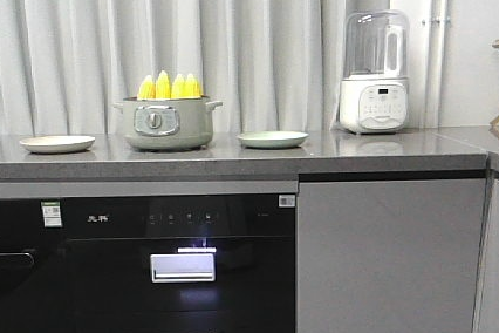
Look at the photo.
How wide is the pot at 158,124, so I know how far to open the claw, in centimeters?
about 12 cm

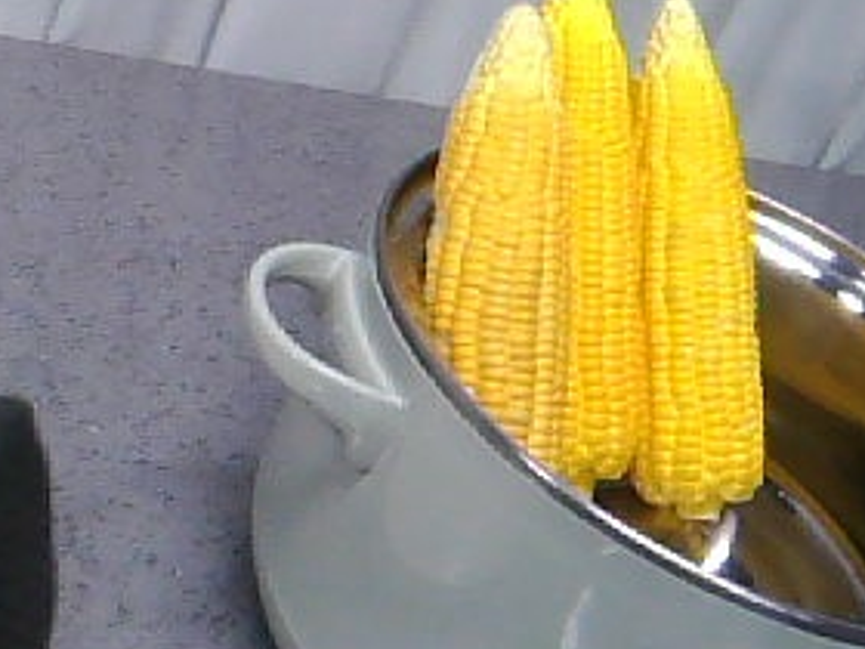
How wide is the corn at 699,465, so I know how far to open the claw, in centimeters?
about 4 cm

